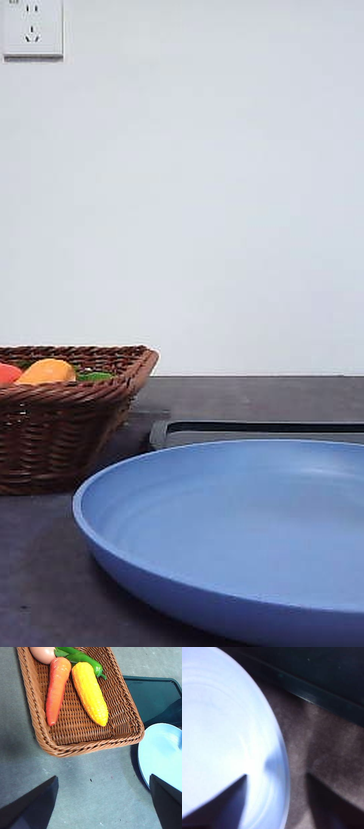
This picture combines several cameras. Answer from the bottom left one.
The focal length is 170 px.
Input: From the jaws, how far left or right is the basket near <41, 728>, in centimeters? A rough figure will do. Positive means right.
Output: -9
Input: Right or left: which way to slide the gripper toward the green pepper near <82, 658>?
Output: left
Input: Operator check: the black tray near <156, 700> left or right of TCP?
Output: right
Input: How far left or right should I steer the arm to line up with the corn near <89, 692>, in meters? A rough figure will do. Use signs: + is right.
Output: -0.03
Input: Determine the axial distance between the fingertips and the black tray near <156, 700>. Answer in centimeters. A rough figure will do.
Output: 39
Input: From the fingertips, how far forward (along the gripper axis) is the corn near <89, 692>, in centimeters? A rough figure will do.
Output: 23
